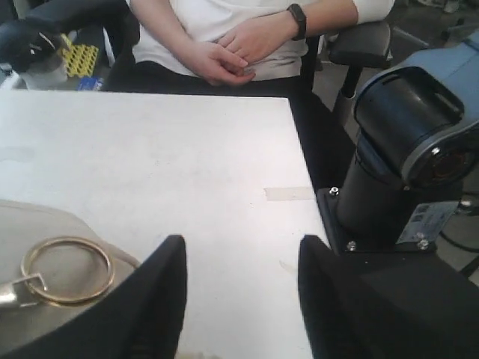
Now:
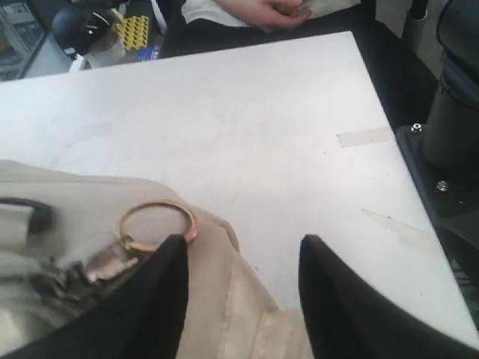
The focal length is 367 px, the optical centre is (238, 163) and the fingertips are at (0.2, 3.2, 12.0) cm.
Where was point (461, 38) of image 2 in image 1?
[372, 120]
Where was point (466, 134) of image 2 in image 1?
[373, 202]
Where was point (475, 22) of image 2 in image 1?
[385, 108]
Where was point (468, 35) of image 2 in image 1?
[378, 118]
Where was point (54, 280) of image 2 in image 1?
out of view
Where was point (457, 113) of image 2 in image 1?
[366, 182]
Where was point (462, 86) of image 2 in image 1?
[371, 159]
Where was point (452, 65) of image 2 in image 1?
[364, 141]
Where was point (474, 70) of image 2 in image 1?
[381, 148]
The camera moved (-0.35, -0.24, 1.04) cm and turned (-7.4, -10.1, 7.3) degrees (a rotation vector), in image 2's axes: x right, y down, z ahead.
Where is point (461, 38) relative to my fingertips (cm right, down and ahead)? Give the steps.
Match in image 1: (372, 120)
Lens distortion: small, but the point shifts too little to triangulate reliably
Depth by eye ≈ 25.9 cm
Right of the camera ≈ 15.5 cm
Down from the camera ≈ -8.7 cm
From the fingertips = (right, down, depth) − fingertips = (15.5, -8.7, 25.9) − (0.2, 3.2, 12.0) = (15.3, -11.9, 13.9) cm
Between the fingers? no
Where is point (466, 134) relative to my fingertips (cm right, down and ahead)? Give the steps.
Match in image 1: (373, 202)
Lens distortion: small, but the point shifts too little to triangulate reliably
Depth by eye ≈ 29.7 cm
Right of the camera ≈ 18.2 cm
Down from the camera ≈ -2.2 cm
From the fingertips = (right, down, depth) − fingertips = (18.2, -2.2, 29.7) − (0.2, 3.2, 12.0) = (18.0, -5.4, 17.7) cm
Between the fingers? no
